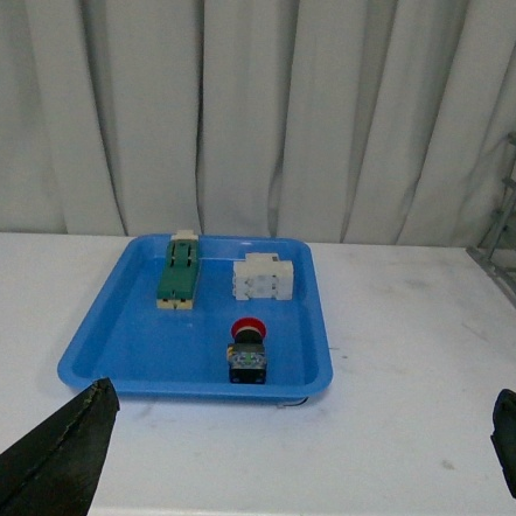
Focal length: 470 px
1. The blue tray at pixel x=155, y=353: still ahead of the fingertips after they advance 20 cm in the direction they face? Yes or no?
yes
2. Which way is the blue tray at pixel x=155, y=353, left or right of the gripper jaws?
left
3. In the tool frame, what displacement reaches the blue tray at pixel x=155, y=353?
left by 11.7 cm, down by 24.7 cm, forward by 32.6 cm
